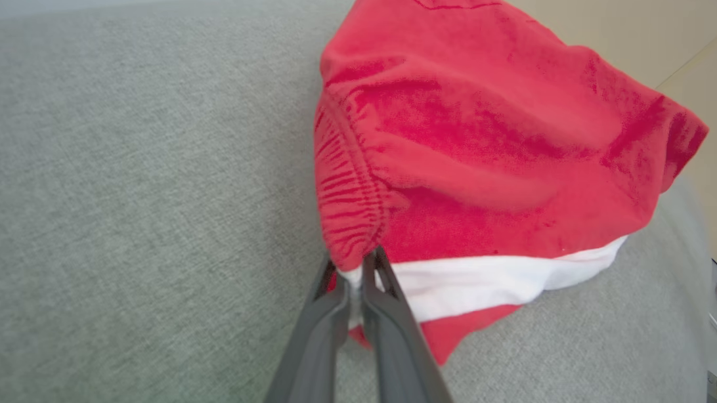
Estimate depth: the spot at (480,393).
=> 124 mm
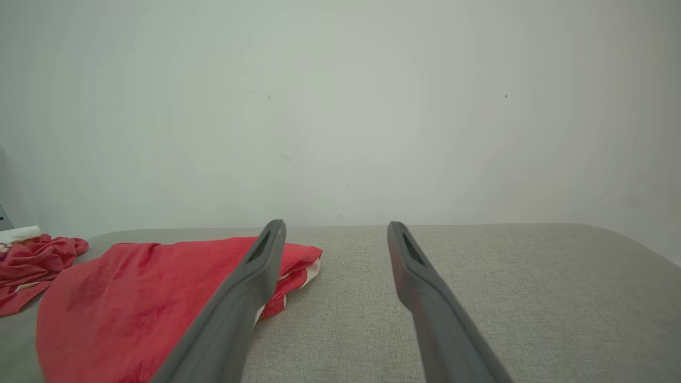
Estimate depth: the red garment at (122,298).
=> 208 mm
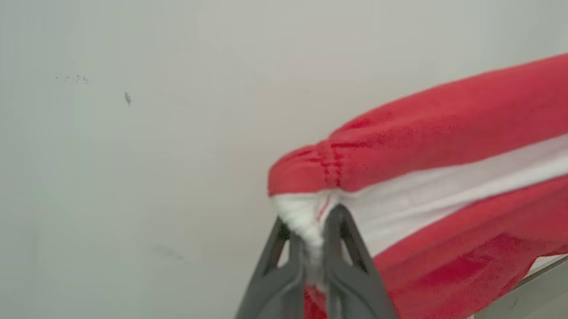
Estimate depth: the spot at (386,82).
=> 331 mm
